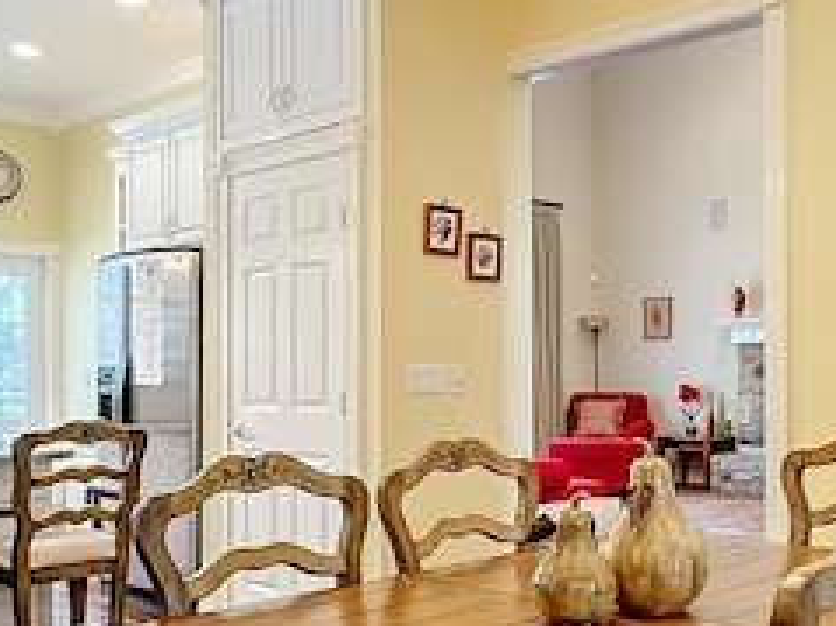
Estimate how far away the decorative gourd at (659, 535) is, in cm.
189.3
